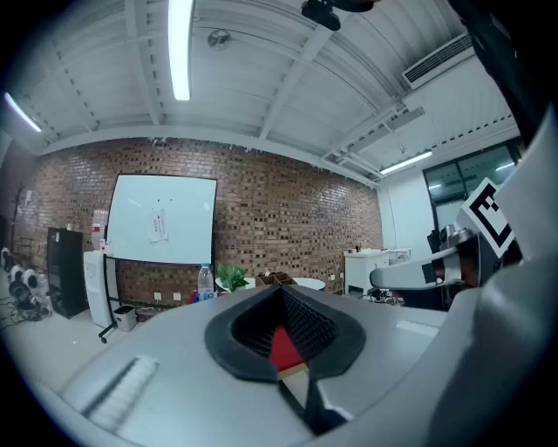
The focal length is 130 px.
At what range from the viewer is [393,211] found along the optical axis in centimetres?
306.3

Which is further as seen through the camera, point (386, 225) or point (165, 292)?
point (386, 225)

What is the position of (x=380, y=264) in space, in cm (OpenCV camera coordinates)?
(203.8, 85.6, 220.9)

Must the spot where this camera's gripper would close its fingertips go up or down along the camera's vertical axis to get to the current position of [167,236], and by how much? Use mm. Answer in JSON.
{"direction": "down", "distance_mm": 87}

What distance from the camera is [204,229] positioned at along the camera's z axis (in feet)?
3.988

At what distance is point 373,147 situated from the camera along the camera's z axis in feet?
7.670

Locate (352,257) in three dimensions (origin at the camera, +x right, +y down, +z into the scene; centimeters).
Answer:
(136.8, 66.3, 223.7)

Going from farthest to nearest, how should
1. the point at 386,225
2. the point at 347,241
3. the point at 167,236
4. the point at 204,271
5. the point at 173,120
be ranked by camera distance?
the point at 386,225, the point at 347,241, the point at 173,120, the point at 167,236, the point at 204,271

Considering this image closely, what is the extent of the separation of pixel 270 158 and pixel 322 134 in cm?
112.9

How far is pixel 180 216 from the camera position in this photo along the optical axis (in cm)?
113.1

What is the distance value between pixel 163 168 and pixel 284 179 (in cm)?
178.1

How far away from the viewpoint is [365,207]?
10.015 feet

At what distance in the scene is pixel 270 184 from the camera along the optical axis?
1.966m

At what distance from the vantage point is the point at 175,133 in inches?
56.21

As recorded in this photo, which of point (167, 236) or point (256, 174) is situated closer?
point (167, 236)

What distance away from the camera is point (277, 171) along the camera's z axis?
81.14 inches

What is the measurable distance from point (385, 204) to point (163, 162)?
510.4 cm

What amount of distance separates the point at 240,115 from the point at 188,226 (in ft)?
6.061

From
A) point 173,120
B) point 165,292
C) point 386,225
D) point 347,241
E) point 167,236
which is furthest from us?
point 386,225

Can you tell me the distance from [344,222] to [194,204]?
260.9 cm

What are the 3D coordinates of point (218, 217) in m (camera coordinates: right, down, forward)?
(-0.773, -0.049, 1.575)

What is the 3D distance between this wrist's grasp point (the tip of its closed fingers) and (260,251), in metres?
1.689

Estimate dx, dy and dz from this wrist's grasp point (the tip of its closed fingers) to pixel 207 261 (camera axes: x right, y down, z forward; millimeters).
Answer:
(-718, 342, 1074)

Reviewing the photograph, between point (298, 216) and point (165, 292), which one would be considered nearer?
point (165, 292)

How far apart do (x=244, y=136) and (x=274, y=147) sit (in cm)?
53.2

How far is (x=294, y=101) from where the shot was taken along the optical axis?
1507 mm

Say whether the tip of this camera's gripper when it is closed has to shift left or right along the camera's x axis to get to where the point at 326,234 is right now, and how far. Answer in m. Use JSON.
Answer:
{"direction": "right", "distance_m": 0.838}
